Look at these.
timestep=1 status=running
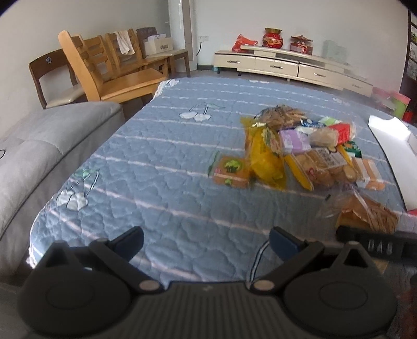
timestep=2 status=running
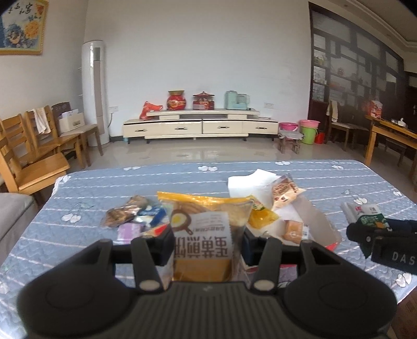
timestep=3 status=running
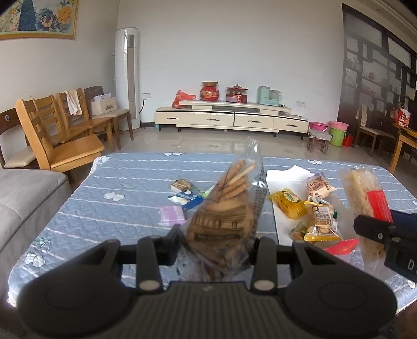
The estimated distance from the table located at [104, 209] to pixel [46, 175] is 20.2 inches.
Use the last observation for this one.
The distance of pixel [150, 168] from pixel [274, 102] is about 94.8 inches.
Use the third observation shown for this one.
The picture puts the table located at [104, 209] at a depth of 15.9 inches.
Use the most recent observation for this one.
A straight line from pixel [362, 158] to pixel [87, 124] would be 132.4 inches long.
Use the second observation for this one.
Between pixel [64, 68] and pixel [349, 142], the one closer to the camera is pixel [64, 68].
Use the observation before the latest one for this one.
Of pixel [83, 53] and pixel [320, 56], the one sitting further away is pixel [320, 56].
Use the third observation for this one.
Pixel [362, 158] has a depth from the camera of 80.1 inches.
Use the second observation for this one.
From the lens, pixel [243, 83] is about 93.9 inches away.
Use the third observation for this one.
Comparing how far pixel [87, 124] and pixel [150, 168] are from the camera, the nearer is pixel [150, 168].
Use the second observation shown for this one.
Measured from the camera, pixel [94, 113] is 85.9 inches away.
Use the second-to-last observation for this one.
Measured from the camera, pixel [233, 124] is 99.5 inches away.
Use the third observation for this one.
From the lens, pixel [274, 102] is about 94.7 inches away.
